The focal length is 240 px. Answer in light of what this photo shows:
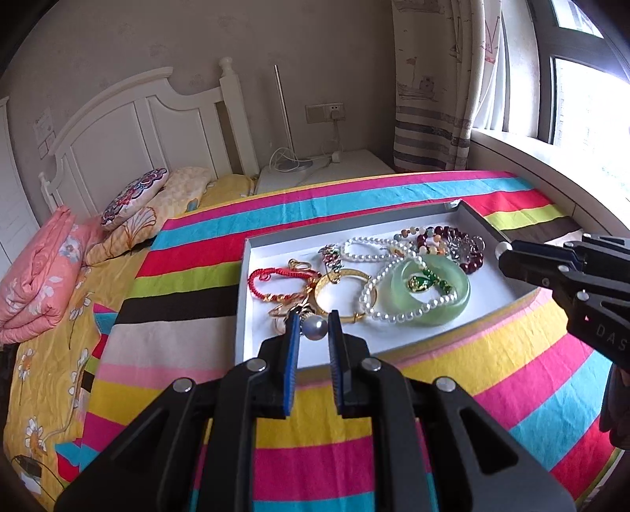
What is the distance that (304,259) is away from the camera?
0.28m

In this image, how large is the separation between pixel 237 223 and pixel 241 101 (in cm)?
78.9

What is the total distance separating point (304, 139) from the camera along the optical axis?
1017 millimetres

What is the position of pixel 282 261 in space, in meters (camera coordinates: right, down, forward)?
(-0.036, 0.003, 0.274)

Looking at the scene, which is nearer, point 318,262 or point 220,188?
point 318,262

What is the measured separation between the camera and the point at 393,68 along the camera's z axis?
0.82m

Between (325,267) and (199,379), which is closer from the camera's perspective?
(199,379)

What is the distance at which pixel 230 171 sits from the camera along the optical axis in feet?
3.42

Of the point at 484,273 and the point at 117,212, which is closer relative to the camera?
the point at 484,273

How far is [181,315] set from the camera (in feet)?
0.79

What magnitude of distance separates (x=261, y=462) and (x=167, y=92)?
1247mm

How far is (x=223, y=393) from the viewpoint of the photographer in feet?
0.21

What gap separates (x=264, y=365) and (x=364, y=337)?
13.1cm

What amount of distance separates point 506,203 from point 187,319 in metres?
0.51

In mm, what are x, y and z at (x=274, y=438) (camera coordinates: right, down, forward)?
(-29, 128, 138)

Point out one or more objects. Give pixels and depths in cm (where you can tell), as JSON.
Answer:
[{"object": "green jade bangle", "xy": [433, 299]}, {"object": "tray", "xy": [241, 315], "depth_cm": 19.7}, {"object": "grey pearl", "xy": [314, 327], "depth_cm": 11.9}]

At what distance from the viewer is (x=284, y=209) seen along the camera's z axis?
386 mm

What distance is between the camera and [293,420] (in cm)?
14.8
